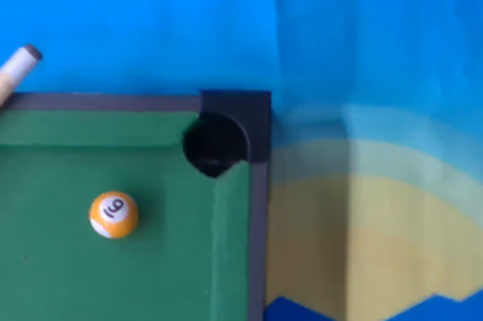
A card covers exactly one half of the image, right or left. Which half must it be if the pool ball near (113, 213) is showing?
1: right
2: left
1
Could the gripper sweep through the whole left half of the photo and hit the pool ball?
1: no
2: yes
2
